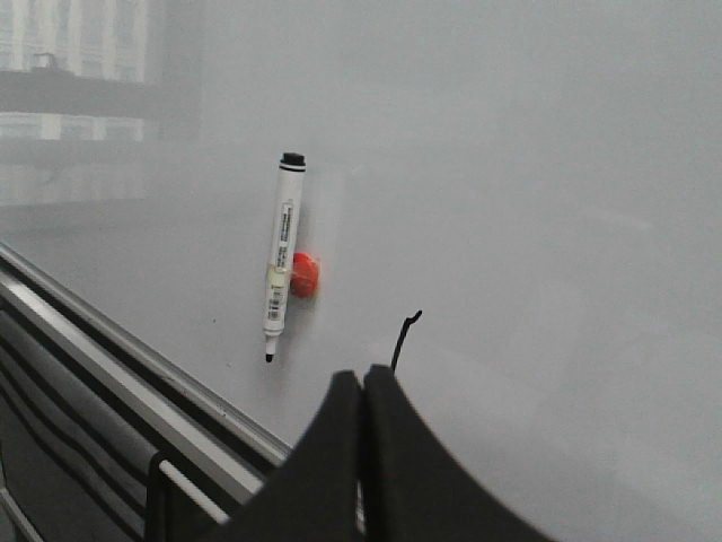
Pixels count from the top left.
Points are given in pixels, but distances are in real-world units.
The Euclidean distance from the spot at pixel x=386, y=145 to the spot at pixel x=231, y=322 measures 190 mm.
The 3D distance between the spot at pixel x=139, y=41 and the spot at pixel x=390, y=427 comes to 453 mm.
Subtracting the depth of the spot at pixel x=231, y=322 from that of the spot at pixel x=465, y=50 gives -145 mm.
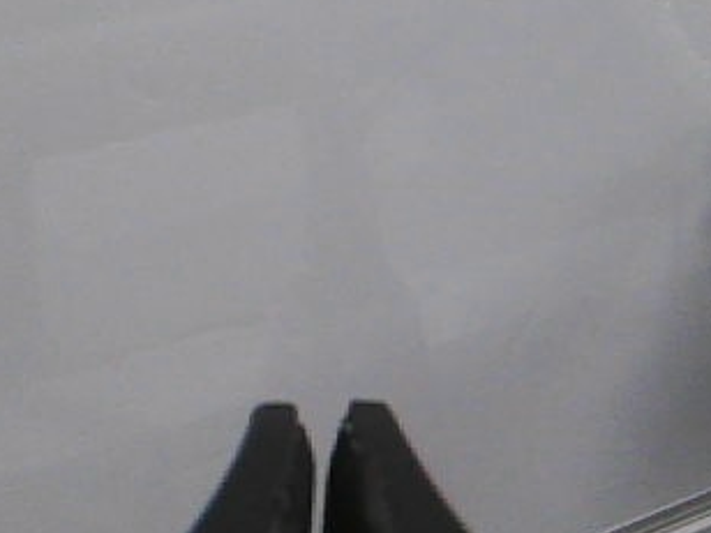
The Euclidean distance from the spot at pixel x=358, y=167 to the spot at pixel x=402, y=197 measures 16 mm.
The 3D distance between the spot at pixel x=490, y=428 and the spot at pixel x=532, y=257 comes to 55 mm.
